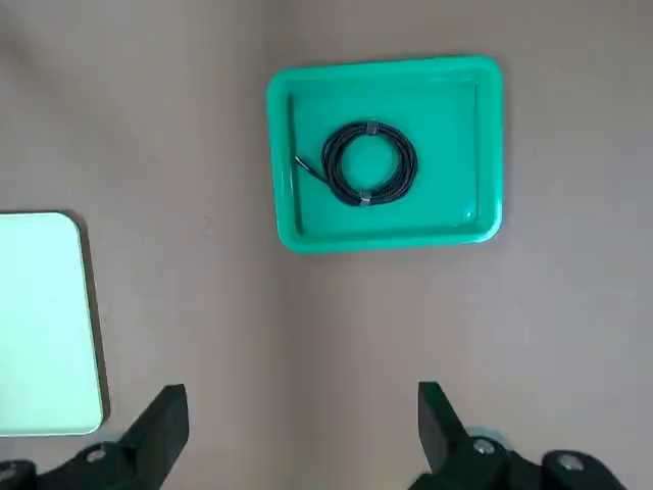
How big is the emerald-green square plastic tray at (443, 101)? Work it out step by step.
True size: about 33.9 cm
Edges: (271, 164), (502, 146)
Apparent size = sqrt((502 - 271)^2 + (164 - 146)^2) = 232 px
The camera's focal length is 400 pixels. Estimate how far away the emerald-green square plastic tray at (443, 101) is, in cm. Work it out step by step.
Distance from the camera = focal length * true size / apparent size = 400 * 33.9 / 232 = 58.4 cm
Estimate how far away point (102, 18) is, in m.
0.580
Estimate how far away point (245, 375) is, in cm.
66.0
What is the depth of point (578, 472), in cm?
8.5
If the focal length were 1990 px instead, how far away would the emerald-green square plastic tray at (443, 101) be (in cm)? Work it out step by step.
Distance from the camera = focal length * true size / apparent size = 1990 * 33.9 / 232 = 290.8 cm
